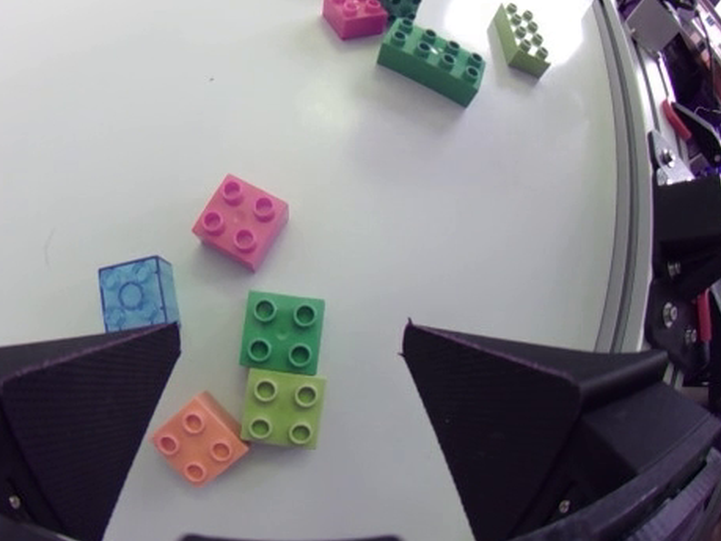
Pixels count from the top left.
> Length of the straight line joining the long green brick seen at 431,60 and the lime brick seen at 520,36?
10.0 cm
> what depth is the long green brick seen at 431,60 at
18.0 cm
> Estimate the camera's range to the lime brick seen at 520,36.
20.6 cm
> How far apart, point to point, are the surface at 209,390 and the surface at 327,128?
14.5 cm
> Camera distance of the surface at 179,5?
18.0 cm
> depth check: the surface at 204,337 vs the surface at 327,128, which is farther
The surface at 327,128
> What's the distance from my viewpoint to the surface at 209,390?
14.5 cm
